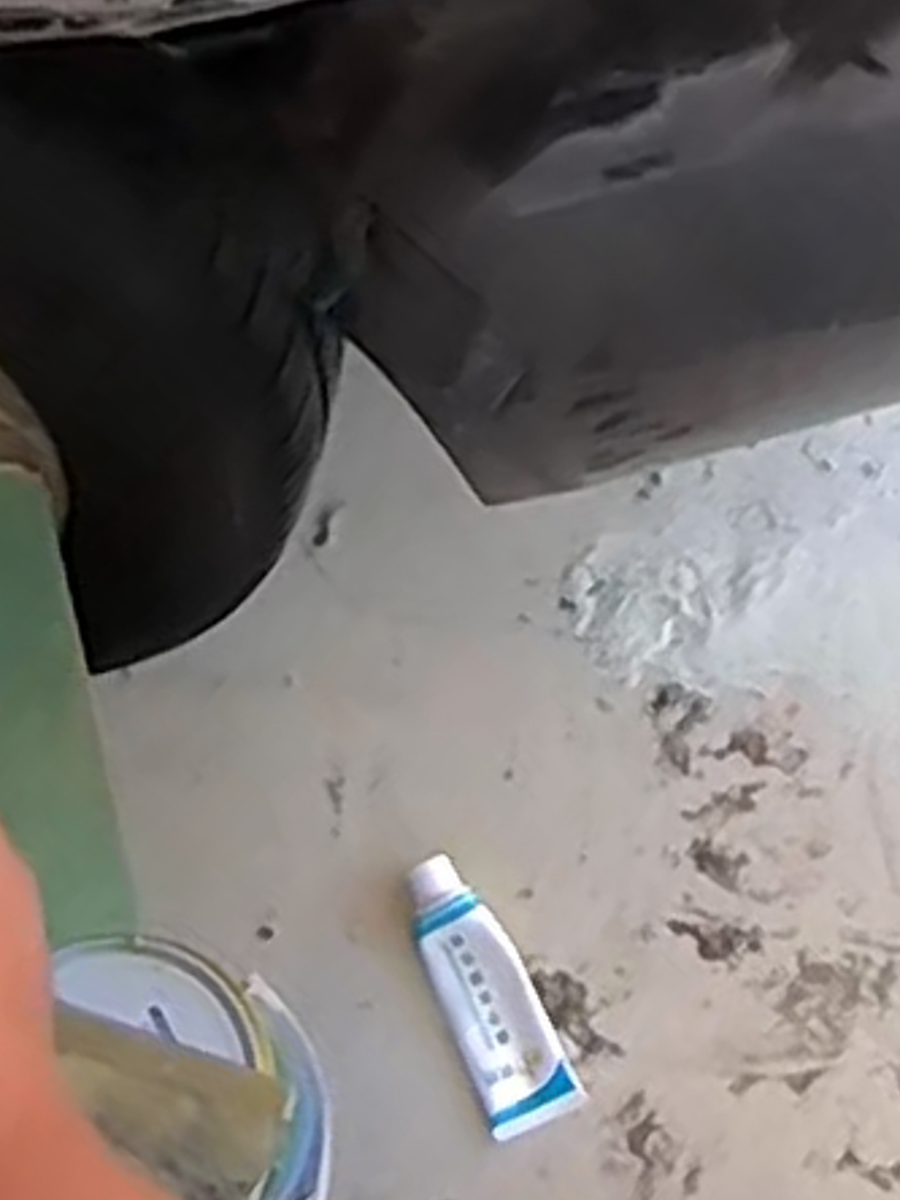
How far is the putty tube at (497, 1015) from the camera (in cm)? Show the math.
Endpoints: (422, 861), (544, 1124)
Real size: about 16.1 cm
Apparent size = sqrt((544 - 422)^2 + (1124 - 861)^2) = 290 px
Focal length: about 1590 px
Distance from the camera = focal length * real size / apparent size = 1590 * 16.1 / 290 = 88.3 cm
